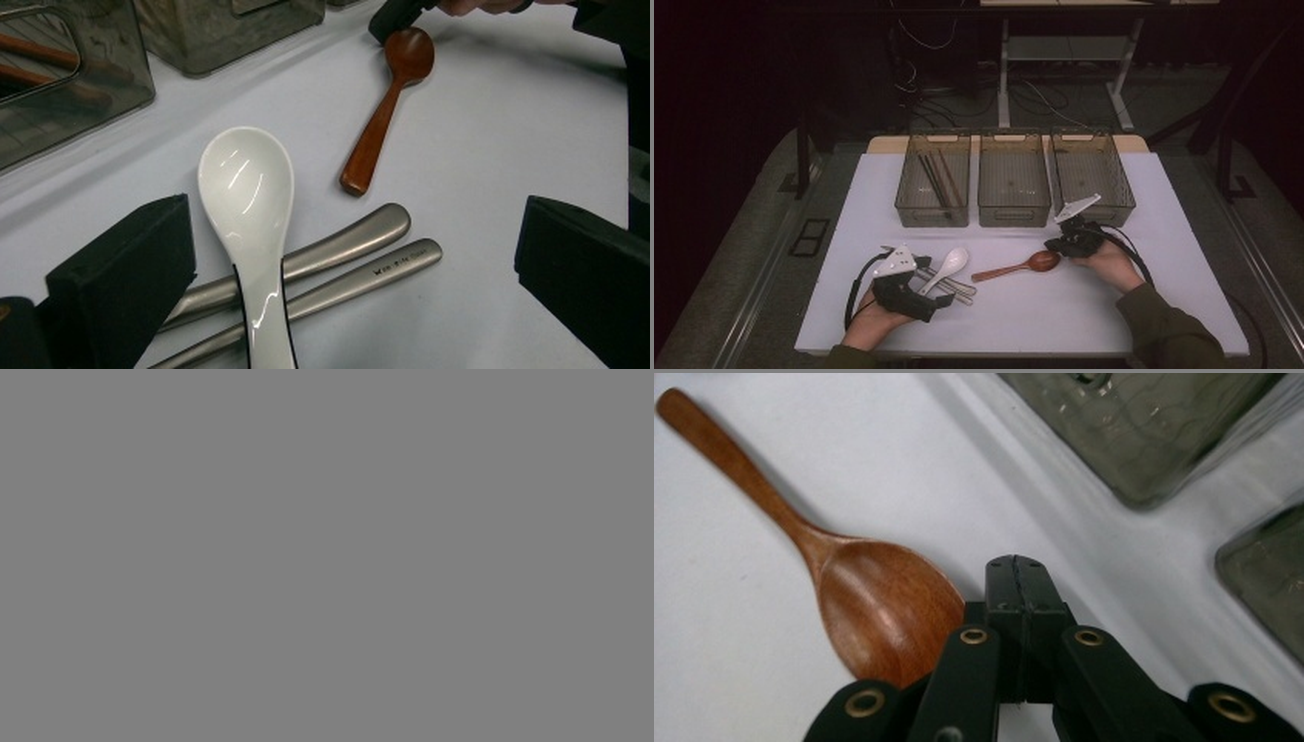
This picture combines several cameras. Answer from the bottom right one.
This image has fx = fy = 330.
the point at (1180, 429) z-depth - 0.09 metres.
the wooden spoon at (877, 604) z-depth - 0.09 metres.
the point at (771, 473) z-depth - 0.14 metres.
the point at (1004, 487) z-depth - 0.13 metres.
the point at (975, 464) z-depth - 0.13 metres.
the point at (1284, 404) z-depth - 0.10 metres.
